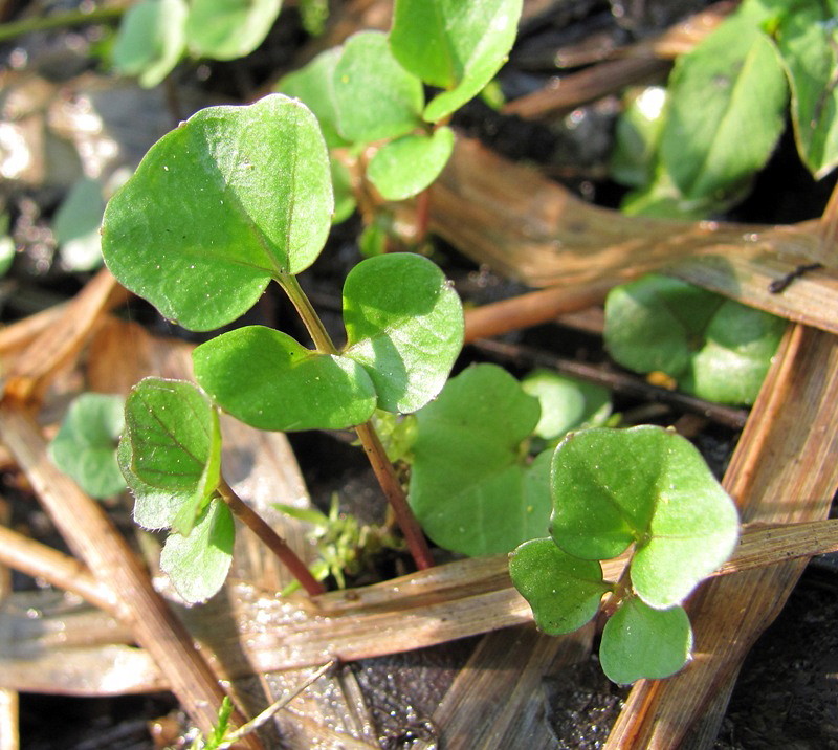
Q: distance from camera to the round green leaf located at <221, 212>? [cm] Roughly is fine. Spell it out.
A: Eight centimetres.
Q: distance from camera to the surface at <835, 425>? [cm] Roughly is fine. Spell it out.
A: Ten centimetres.
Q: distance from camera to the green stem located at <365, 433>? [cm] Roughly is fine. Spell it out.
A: Nine centimetres.
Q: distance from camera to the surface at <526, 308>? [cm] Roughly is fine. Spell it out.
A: Eleven centimetres.
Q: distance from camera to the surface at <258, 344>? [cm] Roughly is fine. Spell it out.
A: Eight centimetres.
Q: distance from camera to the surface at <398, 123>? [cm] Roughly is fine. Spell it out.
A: Eleven centimetres.
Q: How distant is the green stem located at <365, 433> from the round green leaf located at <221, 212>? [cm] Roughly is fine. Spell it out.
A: Two centimetres.
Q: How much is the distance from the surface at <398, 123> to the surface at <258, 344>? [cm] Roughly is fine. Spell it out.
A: Three centimetres.
